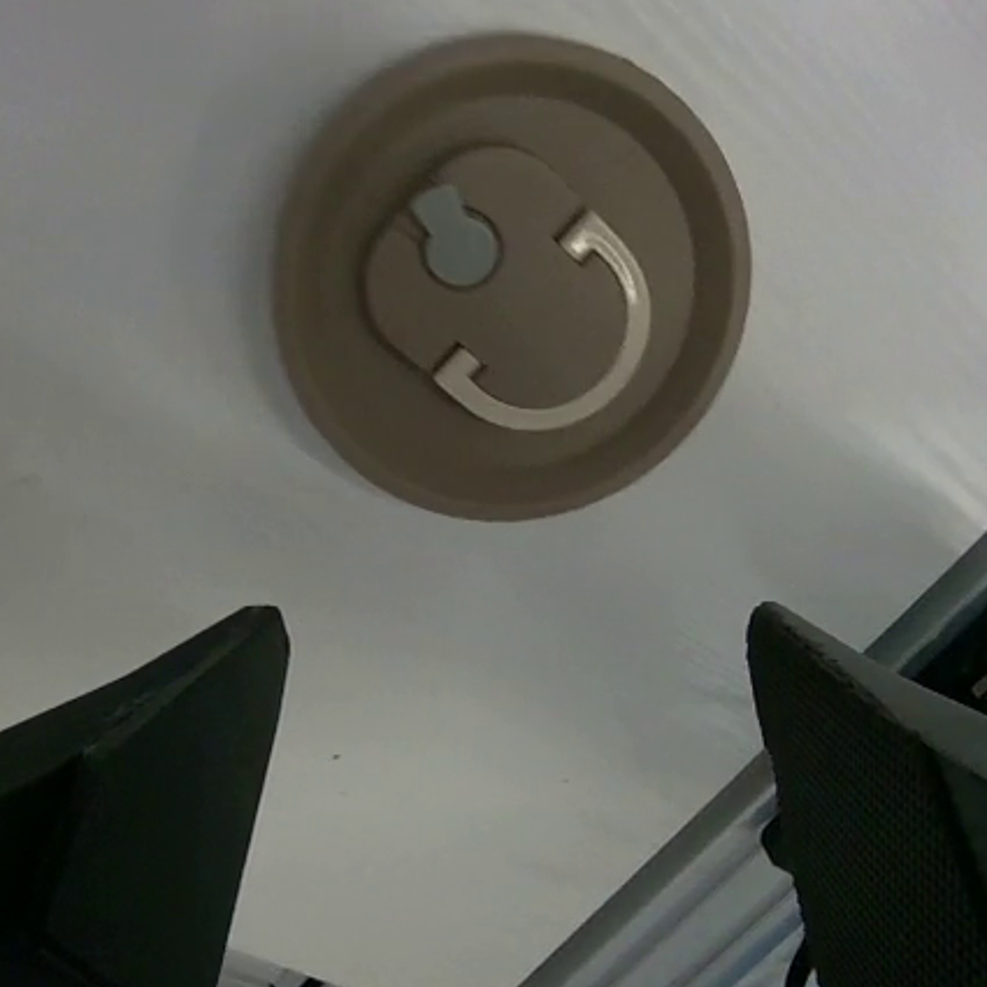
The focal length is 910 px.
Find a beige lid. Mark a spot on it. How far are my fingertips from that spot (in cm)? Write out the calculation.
Where the fingertips would meet: at (510, 631), depth ≈ 14.9 cm
Beige lid: at (516, 251), depth ≈ 21.0 cm
Forward = object depth - fingertip depth = 21.0 - 14.9 = 6.1 cm
Right of the fingertips ≈ 0.2 cm
Down from the fingertips ≈ -8.0 cm
Straight-line distance = sqrt(forward^2 + right^2 + down^2) = sqrt(6.1^2 + 0.2^2 + (-8.0)^2) = 10.1 cm
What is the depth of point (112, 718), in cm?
9.6
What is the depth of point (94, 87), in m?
0.195
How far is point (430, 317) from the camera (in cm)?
21.3
